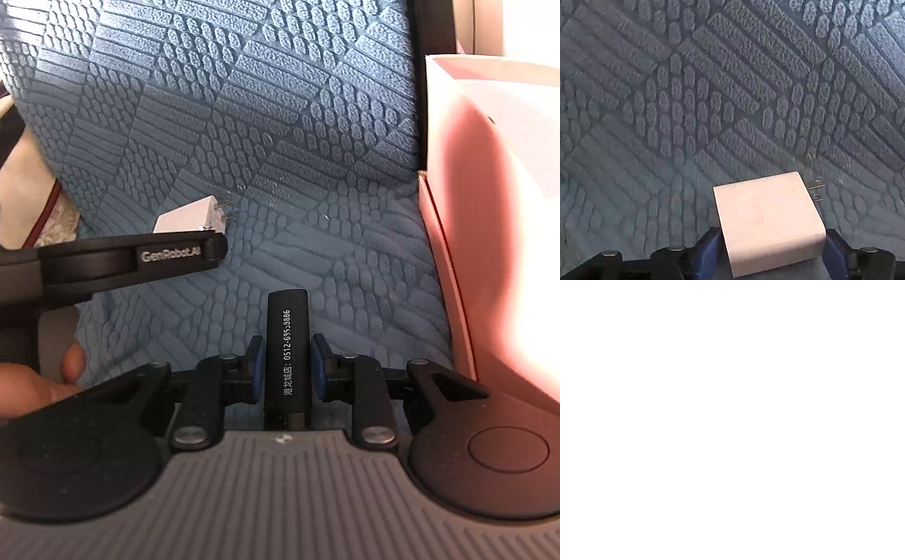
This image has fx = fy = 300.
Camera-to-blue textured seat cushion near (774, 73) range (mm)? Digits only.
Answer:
173
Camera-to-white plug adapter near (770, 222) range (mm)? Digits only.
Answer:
143
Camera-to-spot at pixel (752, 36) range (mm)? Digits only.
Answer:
160
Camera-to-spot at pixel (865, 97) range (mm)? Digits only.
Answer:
178
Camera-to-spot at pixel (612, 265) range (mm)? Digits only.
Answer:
87
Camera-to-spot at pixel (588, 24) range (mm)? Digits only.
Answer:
155
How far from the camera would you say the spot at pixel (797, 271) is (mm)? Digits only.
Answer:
161
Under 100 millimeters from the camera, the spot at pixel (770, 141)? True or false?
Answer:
false
